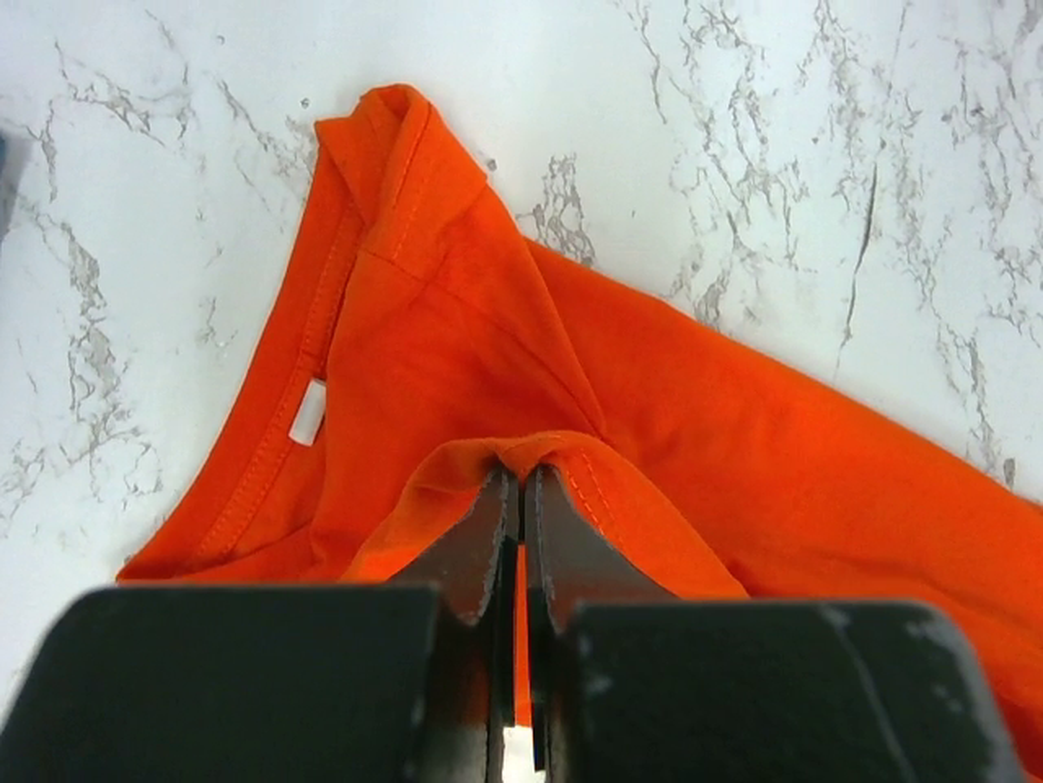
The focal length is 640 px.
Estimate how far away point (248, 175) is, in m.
0.26
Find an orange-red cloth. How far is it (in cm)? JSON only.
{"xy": [468, 349], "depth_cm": 26.6}
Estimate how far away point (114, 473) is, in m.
0.25
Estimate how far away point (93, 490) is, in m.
0.25
